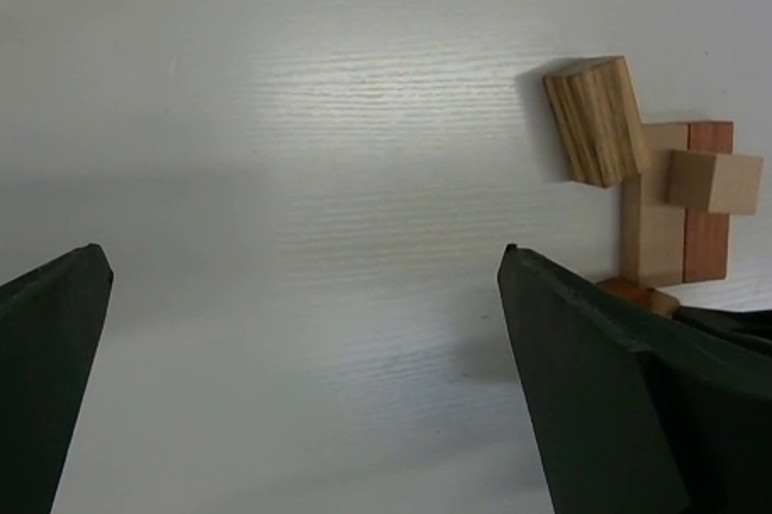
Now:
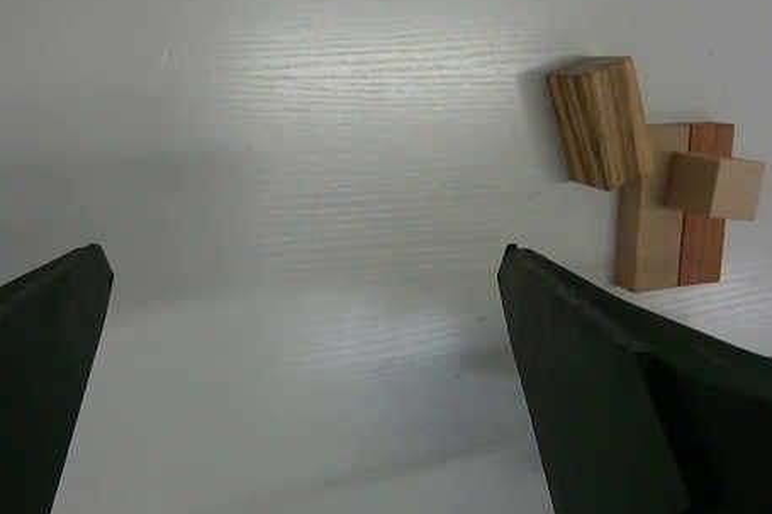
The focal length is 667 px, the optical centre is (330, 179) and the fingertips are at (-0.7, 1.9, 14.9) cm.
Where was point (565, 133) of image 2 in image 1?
[562, 133]
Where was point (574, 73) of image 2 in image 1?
[567, 74]
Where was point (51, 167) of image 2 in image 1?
[66, 181]
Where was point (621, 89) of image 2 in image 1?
[615, 87]
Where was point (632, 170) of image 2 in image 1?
[628, 167]
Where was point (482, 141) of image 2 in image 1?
[481, 142]
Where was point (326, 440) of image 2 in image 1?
[332, 437]
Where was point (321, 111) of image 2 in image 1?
[322, 115]
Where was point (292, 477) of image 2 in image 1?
[299, 474]
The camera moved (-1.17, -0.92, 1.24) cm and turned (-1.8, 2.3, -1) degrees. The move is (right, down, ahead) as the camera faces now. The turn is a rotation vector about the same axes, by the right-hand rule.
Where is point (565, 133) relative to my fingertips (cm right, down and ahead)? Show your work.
Match in image 1: (562, 133)
Lens distortion: small
With the camera's turn undone = (562, 133) rotated by (1.8, -2.3, 1) degrees = (534, 116)
Parallax in x = 534 - 565 = -31 px
Pixels from centre = 534 - 330 = 204 px
Depth = (focal length * move right - pixels from centre * move ahead) / parallax = (667 * (-1.17) - 204 * 1.24) / (-31) = (-780.39 - 252.96) / (-31) = -1033.35 / (-31) = 33.3 cm
Right of the camera = (x - centre x) * depth / focal length = (565 - 330) * 33.3 / 667 = 11.7 cm
Down from the camera = (y - centre y) * depth / focal length = (133 - 179) * 33.3 / 667 = -2.3 cm
From the fingertips = (right, down, depth) - fingertips = (11.7, -2.3, 33.3) - (-0.7, 1.9, 14.9) = (12.4, -4.2, 18.4) cm
Would closing now pinch that exact spot? no
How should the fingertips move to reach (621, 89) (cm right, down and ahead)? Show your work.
Match in image 1: (615, 87)
Lens distortion: small
With the camera's turn undone = (615, 87) rotated by (1.8, -2.3, 1) degrees = (587, 72)
Parallax in x = 587 - 621 = -34 px
Pixels from centre = 587 - 330 = 257 px
Depth = (focal length * move right - pixels from centre * move ahead) / parallax = (667 * (-1.17) - 257 * 1.24) / (-34) = (-780.39 - 318.68) / (-34) = -1099.07 / (-34) = 32.3 cm
Right of the camera ≈ 14.3 cm
Down from the camera ≈ -4.4 cm
From the fingertips = (right, down, depth) - fingertips = (14.3, -4.4, 32.3) - (-0.7, 1.9, 14.9) = (15.0, -6.3, 17.4) cm
Would closing now pinch that exact spot? no
